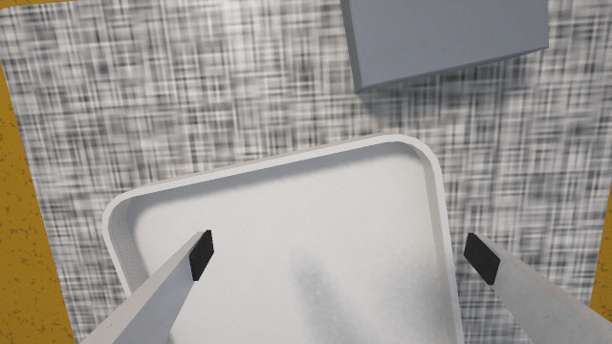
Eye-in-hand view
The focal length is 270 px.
the tray located at column 302, row 246 observed depth: 8 inches.
the surface at column 224, row 113 depth from viewpoint: 7 inches.
the surface at column 71, row 217 camera distance: 8 inches.
Distance (the tray located at column 302, row 246, the surface at column 224, row 113): 4 inches.
foreground pick, the surface at column 79, row 128 vs the surface at column 3, row 295: The surface at column 79, row 128.
the surface at column 334, row 235 depth from viewpoint: 7 inches.
depth at the surface at column 154, row 262: 8 inches.
3D distance between the surface at column 311, row 133 and the surface at column 334, row 235: 3 inches.
